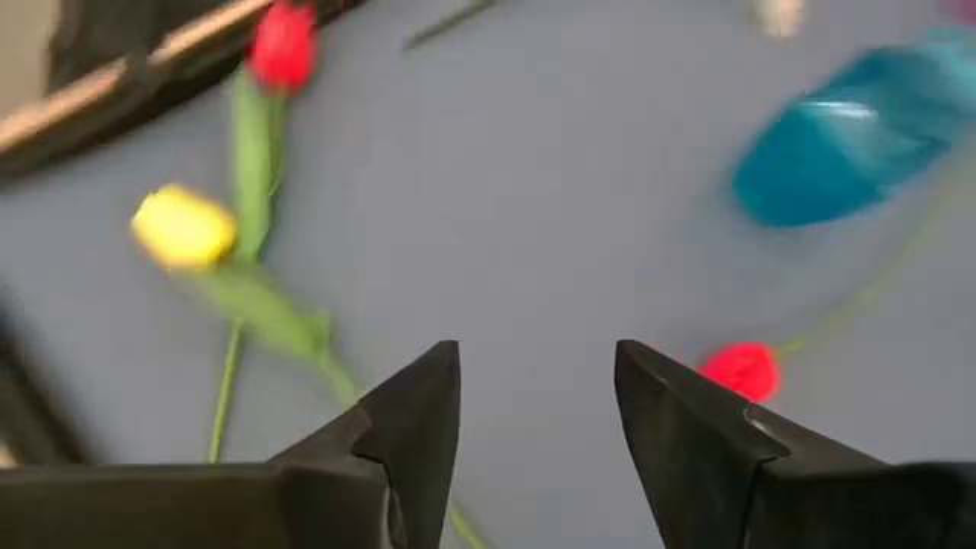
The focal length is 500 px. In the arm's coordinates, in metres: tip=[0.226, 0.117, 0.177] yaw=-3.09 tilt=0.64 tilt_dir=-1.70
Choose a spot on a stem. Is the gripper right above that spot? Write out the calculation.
Stem: pixel (232, 359)
Going straight down, the gripper lands at: (469, 401)
Error right in the picture ~ -0.134 m
Error up in the picture ~ 0.022 m
Picture right, in the arm's axes = (cos(yaw), sin(yaw)) = (cos(-3.09), sin(-3.09)) = (-0.999, -0.052)
Picture up, in the arm's axes = (-sin(yaw), cos(yaw)) = (0.052, -0.999)
Move = error right * picture right + error up * picture up = -0.134 * (-0.999, -0.052) + 0.022 * (0.052, -0.999) = (0.135, -0.015) m
Target = tip + move = (0.226, 0.117) + (0.135, -0.015) = (0.361, 0.102) m
Length of the move = sqrt(0.135**2 + (-0.015)**2) = 0.136 m
Lined up (within 0.02 m)? 0.136 >= 0.02, so no
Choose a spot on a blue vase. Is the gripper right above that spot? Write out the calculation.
Blue vase: pixel (865, 130)
Going straight down, the gripper lands at: (469, 401)
Error right in the picture ~ 0.182 m
Error up in the picture ~ 0.122 m
Picture right, in the arm's axes = (cos(yaw), sin(yaw)) = (cos(-3.09), sin(-3.09)) = (-0.999, -0.052)
Picture up, in the arm's axes = (-sin(yaw), cos(yaw)) = (0.052, -0.999)
Move = error right * picture right + error up * picture up = 0.182 * (-0.999, -0.052) + 0.122 * (0.052, -0.999) = (-0.175, -0.131) m
Target = tip + move = (0.226, 0.117) + (-0.175, -0.131) = (0.051, -0.014) m
Length of the move = sqrt((-0.175)**2 + (-0.131)**2) = 0.219 m
Lined up (within 0.02 m)? 0.219 >= 0.02, so no
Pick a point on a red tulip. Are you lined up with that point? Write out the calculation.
Red tulip: pixel (282, 54)
Going straight down, the gripper lands at: (469, 401)
Error right in the picture ~ -0.118 m
Error up in the picture ~ 0.202 m
Picture right, in the arm's axes = (cos(yaw), sin(yaw)) = (cos(-3.09), sin(-3.09)) = (-0.999, -0.052)
Picture up, in the arm's axes = (-sin(yaw), cos(yaw)) = (0.052, -0.999)
Move = error right * picture right + error up * picture up = -0.118 * (-0.999, -0.052) + 0.202 * (0.052, -0.999) = (0.128, -0.196) m
Target = tip + move = (0.226, 0.117) + (0.128, -0.196) = (0.354, -0.079) m
Length of the move = sqrt(0.128**2 + (-0.196)**2) = 0.234 m
Lined up (within 0.02 m)? 0.234 >= 0.02, so no
